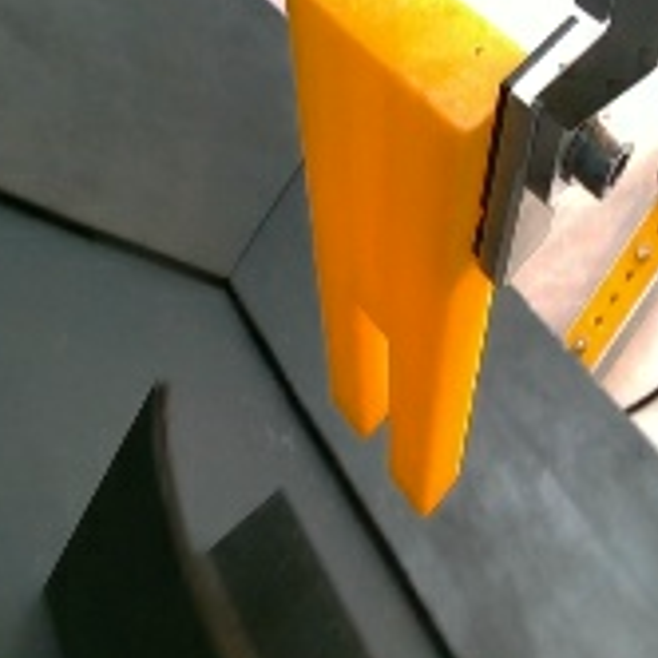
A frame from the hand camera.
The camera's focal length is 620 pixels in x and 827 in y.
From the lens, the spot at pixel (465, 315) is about 147 mm away.
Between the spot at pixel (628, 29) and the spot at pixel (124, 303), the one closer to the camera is the spot at pixel (628, 29).
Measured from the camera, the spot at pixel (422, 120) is 112 mm away.
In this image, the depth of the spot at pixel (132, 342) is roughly 381 mm.
